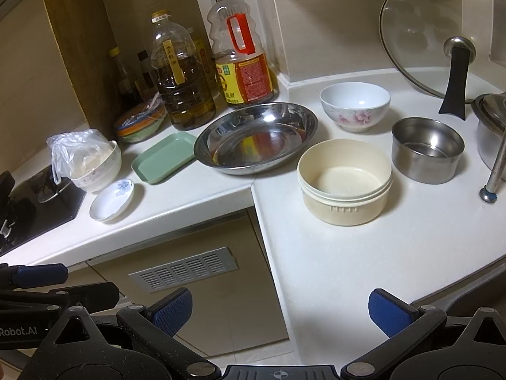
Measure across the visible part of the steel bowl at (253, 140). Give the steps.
Physical span ~ 20.3 cm
Edge pixels: (196, 158), (317, 119)
Span in the image = sqrt((317 - 196)**2 + (158 - 119)**2) = 127 px
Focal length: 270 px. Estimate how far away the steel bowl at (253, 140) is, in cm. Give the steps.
Depth = focal length * physical span / span in the image = 270 * 20.3 / 127 = 43.2 cm
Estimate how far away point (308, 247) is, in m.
0.303
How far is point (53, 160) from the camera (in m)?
0.429
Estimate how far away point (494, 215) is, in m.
0.279
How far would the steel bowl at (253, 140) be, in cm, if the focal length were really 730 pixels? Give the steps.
Depth = focal length * physical span / span in the image = 730 * 20.3 / 127 = 116.7 cm
